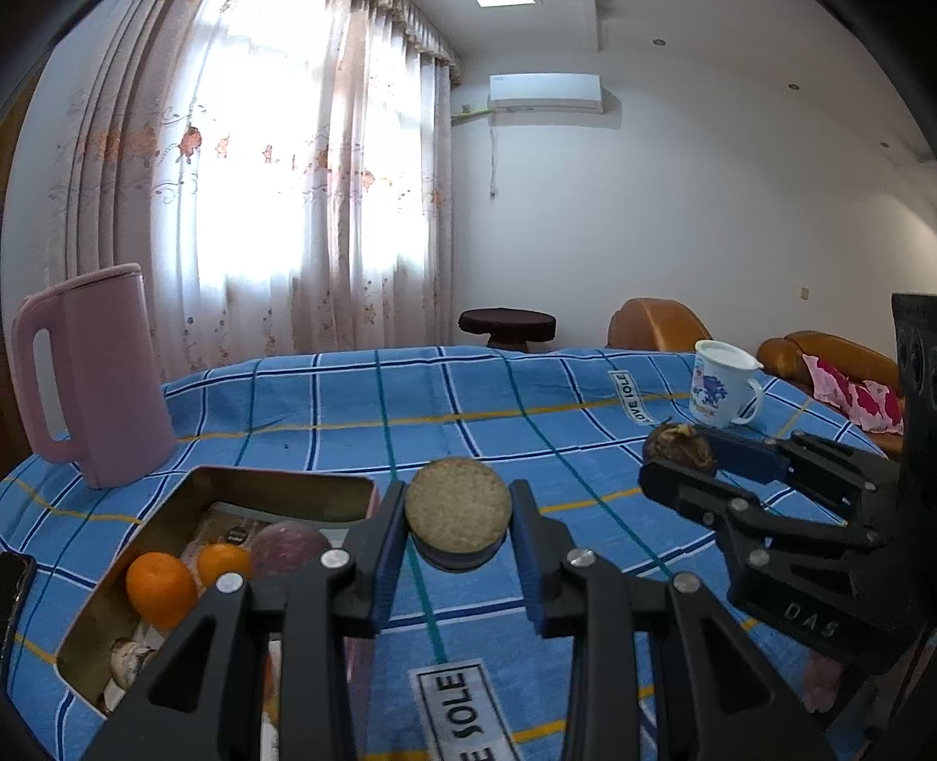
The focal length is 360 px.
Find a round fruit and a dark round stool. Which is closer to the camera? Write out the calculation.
Round fruit: at (219, 558), depth ≈ 15.5 cm
Dark round stool: at (512, 328), depth ≈ 205.6 cm
Compare the depths: 15.5 < 205.6
Closer: round fruit
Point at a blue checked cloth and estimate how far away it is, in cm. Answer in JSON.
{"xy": [544, 418], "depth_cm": 39.7}
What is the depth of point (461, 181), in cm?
228.7
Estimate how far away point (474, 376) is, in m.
0.42
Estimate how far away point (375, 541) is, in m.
0.09
